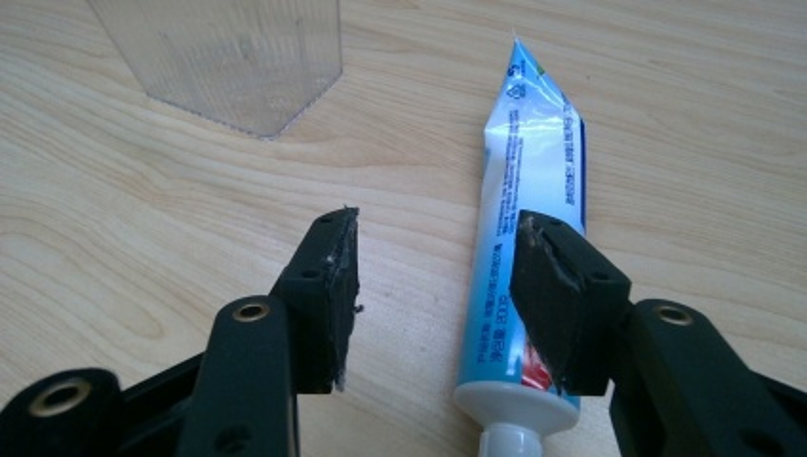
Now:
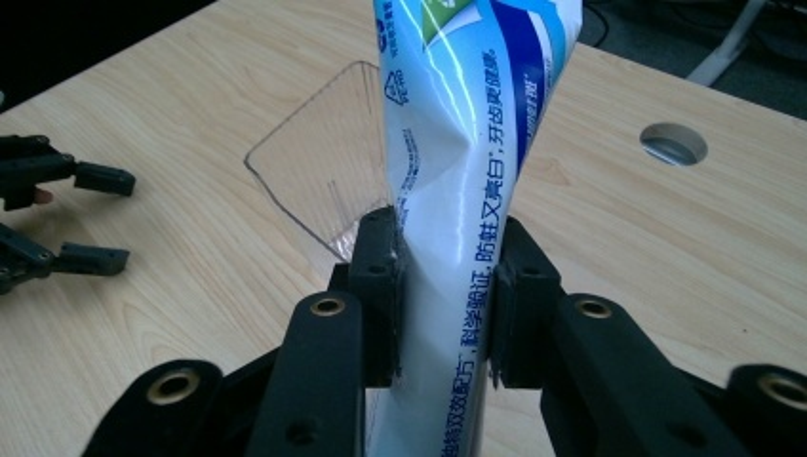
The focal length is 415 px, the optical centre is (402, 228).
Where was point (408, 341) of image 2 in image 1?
moved
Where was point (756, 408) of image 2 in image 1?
on the gripper
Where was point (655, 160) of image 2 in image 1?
out of view
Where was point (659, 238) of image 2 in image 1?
[507, 32]
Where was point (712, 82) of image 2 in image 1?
hidden
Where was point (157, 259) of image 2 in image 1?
out of view
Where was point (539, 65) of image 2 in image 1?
moved
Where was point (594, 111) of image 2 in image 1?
out of view
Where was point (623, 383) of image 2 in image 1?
on the gripper
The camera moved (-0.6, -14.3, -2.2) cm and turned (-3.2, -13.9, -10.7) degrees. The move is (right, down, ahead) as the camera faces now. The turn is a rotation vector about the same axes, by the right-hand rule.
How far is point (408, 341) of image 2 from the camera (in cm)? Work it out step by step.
In image 1: it moved, so can't triangulate
Depth by eye ≈ 8.2 cm
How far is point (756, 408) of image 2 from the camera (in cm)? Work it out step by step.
In image 1: it moves with the camera, so can't triangulate
Depth by eye ≈ 5.5 cm
